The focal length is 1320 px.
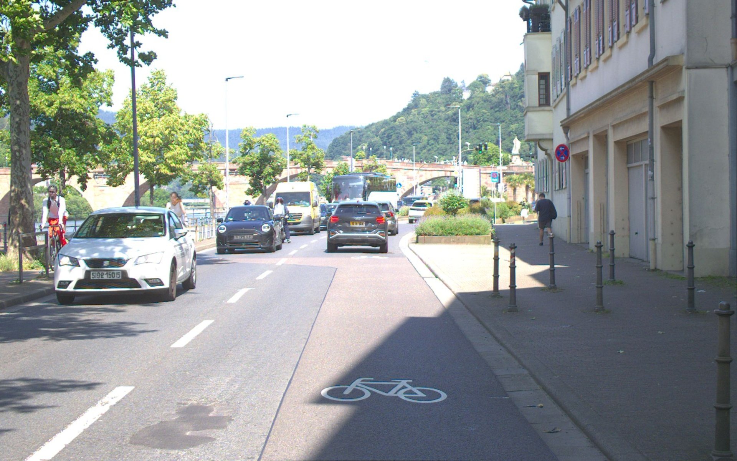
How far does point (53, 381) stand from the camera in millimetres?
10931

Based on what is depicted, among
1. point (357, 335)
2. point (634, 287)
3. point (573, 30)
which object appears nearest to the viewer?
point (357, 335)

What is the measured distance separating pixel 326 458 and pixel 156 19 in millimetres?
25501

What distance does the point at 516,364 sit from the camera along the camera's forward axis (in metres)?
12.2

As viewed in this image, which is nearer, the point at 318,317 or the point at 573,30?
the point at 318,317

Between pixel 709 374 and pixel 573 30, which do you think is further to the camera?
pixel 573 30

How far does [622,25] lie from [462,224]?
45.9 feet

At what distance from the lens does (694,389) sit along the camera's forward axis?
997cm

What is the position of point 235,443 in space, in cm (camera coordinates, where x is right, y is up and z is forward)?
(-81, -135, 820)

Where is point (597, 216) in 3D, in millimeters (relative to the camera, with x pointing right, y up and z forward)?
(7107, 274, 40445)

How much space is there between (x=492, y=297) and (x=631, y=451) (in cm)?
1111

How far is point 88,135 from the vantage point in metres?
53.1

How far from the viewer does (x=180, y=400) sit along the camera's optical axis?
9.98 metres

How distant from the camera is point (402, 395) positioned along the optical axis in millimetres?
10304

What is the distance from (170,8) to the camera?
32145 millimetres

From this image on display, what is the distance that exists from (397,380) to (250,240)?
94.3 feet

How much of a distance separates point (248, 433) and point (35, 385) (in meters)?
2.87

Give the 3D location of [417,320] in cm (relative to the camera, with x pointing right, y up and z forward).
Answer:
(64, -117, 1637)

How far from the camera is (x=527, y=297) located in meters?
18.8

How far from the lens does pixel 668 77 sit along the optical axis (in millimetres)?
25624

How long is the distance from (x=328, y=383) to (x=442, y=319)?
594cm

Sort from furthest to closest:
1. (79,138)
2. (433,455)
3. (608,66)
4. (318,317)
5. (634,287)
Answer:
1. (79,138)
2. (608,66)
3. (634,287)
4. (318,317)
5. (433,455)

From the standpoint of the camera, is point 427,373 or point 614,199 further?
point 614,199
